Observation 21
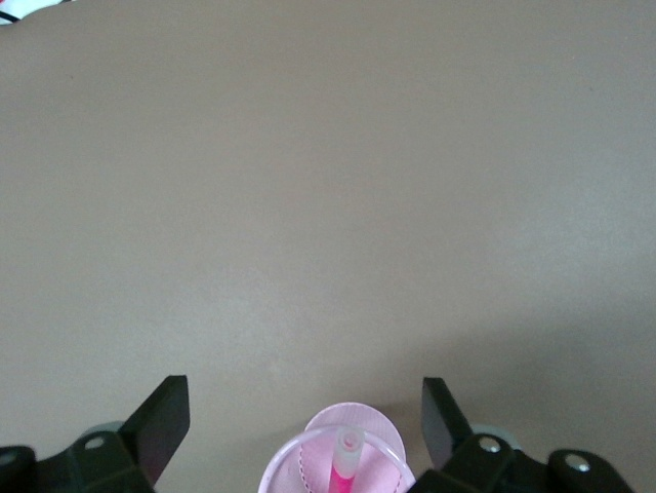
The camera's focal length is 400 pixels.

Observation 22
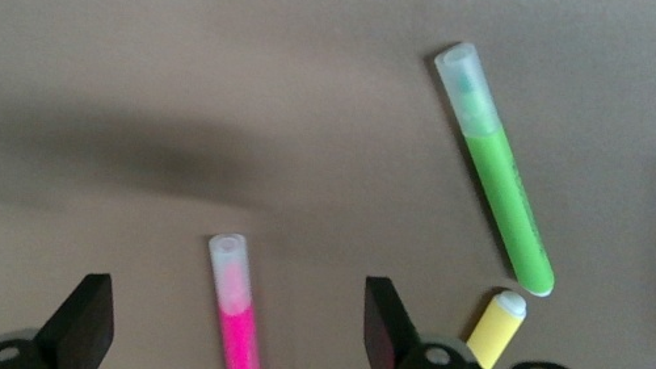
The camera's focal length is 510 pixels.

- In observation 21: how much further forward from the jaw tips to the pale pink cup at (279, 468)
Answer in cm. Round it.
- The pale pink cup at (279, 468) lies ahead of the gripper tips, along the gripper axis, by 6 centimetres.
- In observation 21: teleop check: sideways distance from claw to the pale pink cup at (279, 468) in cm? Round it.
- With respect to the gripper tips, the lateral displacement of the pale pink cup at (279, 468) is 2 centimetres left.
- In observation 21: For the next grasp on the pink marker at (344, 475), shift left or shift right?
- Relative to my fingers, the pink marker at (344, 475) is on my right.
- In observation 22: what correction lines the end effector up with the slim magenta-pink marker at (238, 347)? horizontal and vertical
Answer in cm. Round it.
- The alignment correction needed for the slim magenta-pink marker at (238, 347) in the gripper frame is 1 centimetre left and 5 centimetres down.
